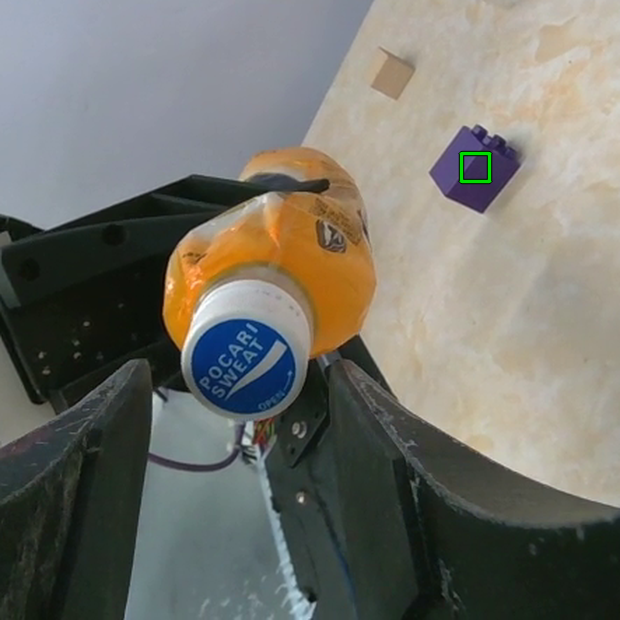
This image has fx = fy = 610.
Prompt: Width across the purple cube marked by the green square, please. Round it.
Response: 4 cm

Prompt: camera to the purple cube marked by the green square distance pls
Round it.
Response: 37 cm

